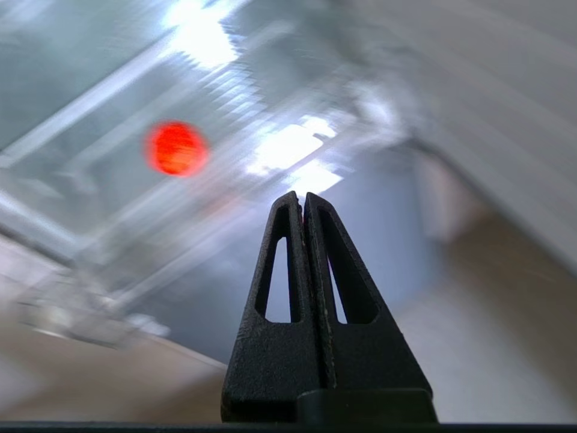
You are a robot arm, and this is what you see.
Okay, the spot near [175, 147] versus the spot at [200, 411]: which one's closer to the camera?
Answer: spot near [175, 147]
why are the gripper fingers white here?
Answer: They aren't white, the fingers are black.
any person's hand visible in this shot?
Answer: No, there's no hand in view.
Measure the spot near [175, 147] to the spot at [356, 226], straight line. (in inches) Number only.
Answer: 16.0
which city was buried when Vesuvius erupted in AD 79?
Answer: Pompeii was buried, along with nearby towns like Herculaneum.
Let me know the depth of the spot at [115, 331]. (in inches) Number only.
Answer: 18.9
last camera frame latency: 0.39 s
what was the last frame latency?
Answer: 0.39 s
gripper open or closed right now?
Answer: Closed, fingertips together.
